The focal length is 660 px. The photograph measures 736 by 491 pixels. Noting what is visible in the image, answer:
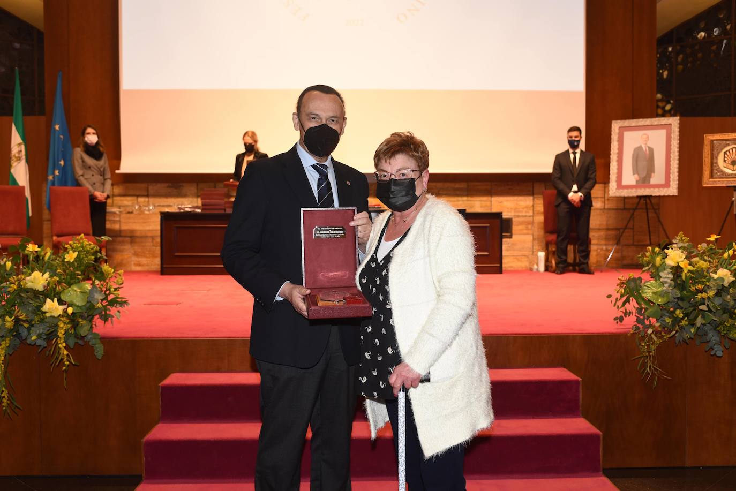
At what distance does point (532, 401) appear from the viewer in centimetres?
318

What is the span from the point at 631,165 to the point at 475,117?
1753 millimetres

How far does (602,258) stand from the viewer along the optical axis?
7727 millimetres

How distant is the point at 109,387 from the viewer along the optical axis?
323 cm

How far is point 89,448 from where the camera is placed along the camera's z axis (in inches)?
127

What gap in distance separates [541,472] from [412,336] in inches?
62.0

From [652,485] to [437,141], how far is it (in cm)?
495

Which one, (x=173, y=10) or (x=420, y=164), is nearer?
(x=420, y=164)

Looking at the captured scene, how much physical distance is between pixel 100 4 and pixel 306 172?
6673 mm

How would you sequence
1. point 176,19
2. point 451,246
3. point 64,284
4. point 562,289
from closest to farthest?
1. point 451,246
2. point 64,284
3. point 562,289
4. point 176,19

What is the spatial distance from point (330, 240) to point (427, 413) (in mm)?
534

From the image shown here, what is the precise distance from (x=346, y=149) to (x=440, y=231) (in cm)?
578

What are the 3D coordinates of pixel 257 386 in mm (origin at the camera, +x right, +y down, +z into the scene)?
(-525, 669, 3137)

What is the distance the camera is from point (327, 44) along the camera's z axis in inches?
285

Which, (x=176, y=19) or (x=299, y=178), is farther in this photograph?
(x=176, y=19)

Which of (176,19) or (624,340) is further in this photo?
(176,19)

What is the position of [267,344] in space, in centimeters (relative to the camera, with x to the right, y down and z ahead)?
(-30, 29, 195)

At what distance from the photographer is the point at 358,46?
7.25 meters

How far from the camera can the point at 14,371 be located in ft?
10.6

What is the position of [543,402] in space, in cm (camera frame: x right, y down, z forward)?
(85, 76, 318)

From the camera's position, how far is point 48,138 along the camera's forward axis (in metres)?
7.40

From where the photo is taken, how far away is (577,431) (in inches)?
117

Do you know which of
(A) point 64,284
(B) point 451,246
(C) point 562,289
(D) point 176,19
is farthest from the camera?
(D) point 176,19
